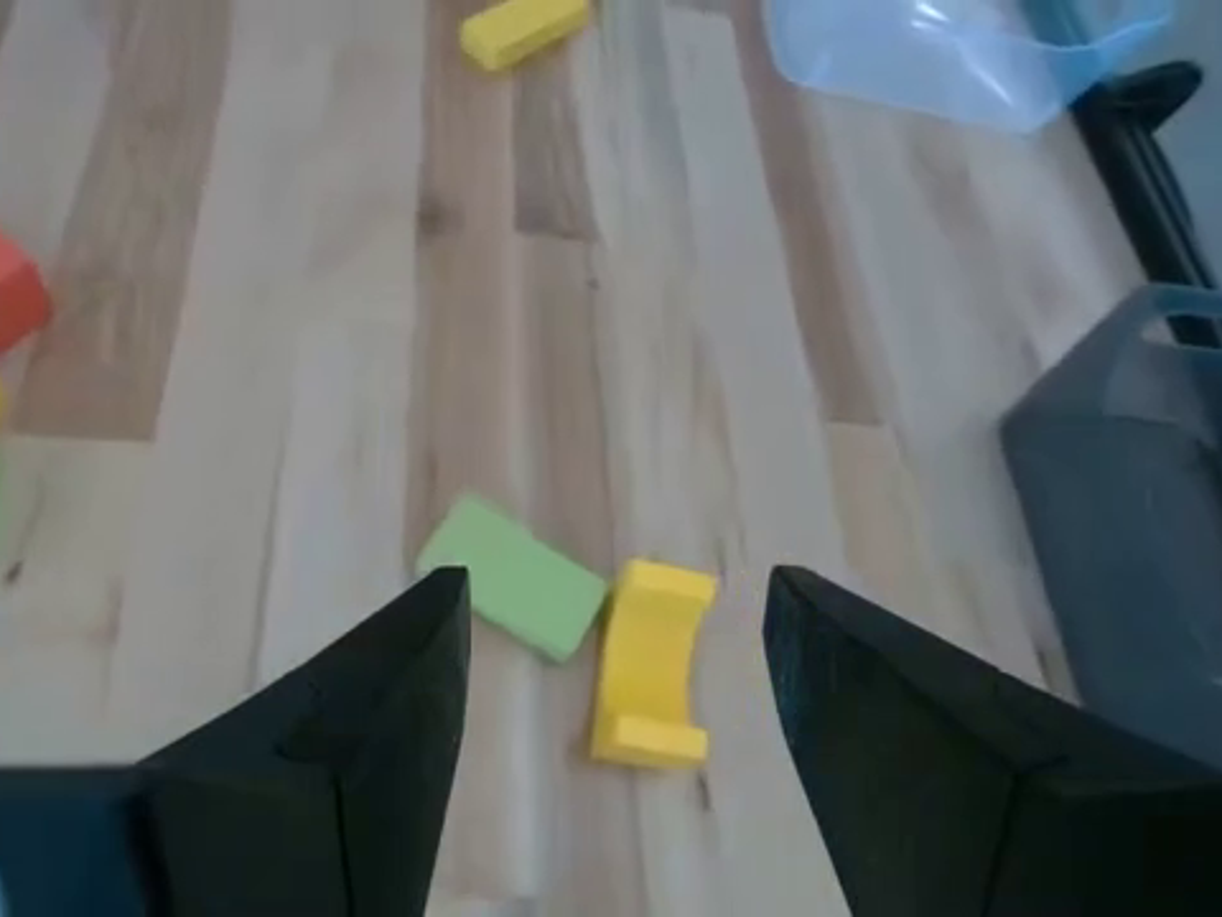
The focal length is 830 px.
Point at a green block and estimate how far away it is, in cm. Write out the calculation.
Pixel: (518, 576)
Edge pixels: (438, 528), (588, 628)
Size in the image = √((588 − 438)² + (628 − 528)²) = 180 px
Actual size ≈ 6.1 cm
Depth = focal length × actual size ÷ size in the image = 830 × 6.1 ÷ 180 = 28.1 cm
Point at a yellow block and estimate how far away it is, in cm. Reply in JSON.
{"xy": [650, 663], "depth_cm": 27.6}
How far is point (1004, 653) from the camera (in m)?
0.326
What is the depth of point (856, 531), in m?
0.337
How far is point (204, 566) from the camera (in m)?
0.272
